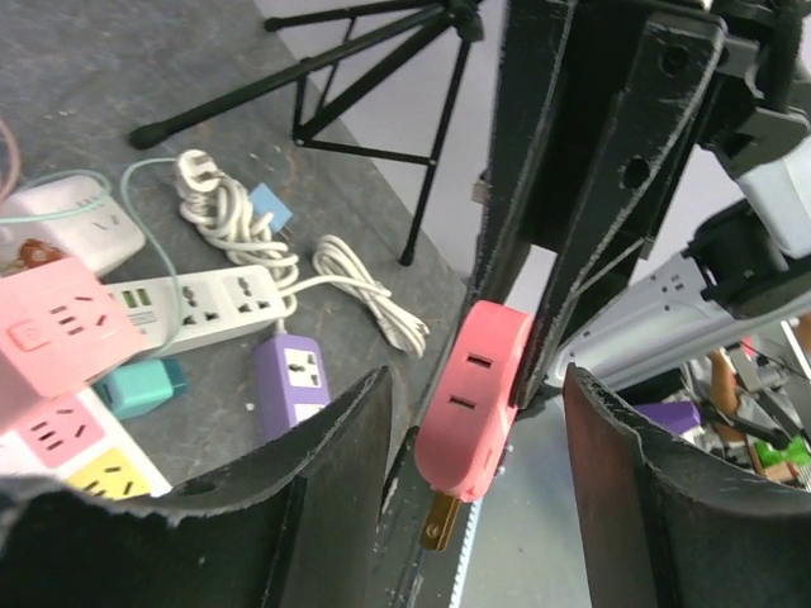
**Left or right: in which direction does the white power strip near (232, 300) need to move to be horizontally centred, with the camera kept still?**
right

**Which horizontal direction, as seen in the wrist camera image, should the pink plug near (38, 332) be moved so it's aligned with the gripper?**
right

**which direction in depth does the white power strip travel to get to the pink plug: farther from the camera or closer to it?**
closer

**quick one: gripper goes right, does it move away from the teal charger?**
yep

